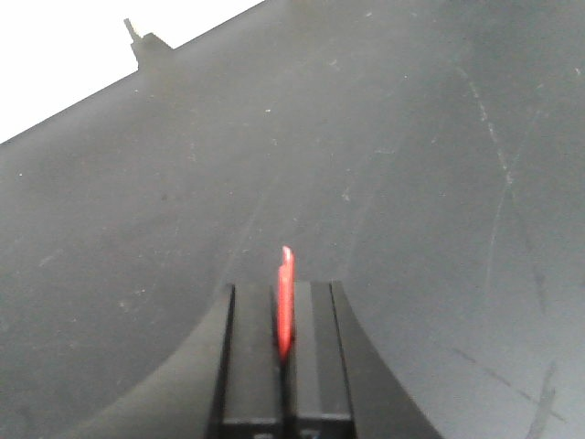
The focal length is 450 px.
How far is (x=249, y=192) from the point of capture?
0.277 meters

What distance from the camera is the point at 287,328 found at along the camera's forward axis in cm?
9.5

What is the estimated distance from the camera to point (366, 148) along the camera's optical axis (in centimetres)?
28.2

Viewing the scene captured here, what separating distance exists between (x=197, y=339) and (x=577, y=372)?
0.165m

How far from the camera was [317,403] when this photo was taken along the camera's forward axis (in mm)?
76

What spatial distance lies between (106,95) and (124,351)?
0.242 meters

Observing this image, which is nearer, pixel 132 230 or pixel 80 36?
pixel 132 230

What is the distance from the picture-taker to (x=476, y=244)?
22.3 centimetres

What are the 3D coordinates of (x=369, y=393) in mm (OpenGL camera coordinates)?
(15, -32, -75)

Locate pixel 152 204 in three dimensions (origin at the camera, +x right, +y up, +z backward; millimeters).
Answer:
(-82, -2, -287)

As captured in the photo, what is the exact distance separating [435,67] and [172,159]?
0.197 m

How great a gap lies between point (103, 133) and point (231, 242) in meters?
0.164

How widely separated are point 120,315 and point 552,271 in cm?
21.2

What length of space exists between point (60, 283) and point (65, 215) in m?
0.055

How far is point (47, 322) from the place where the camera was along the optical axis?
244 mm

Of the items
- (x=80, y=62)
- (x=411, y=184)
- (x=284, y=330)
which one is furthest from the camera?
(x=80, y=62)

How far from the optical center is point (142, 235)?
27.1cm

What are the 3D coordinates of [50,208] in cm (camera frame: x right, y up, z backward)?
(-15.5, -0.5, -30.4)

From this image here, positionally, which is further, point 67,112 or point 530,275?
point 67,112

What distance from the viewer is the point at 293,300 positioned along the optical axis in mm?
103

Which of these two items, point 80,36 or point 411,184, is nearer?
point 411,184

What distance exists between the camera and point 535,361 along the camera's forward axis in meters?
0.184

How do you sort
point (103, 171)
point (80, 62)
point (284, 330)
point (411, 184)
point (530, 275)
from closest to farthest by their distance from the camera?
1. point (284, 330)
2. point (530, 275)
3. point (411, 184)
4. point (103, 171)
5. point (80, 62)
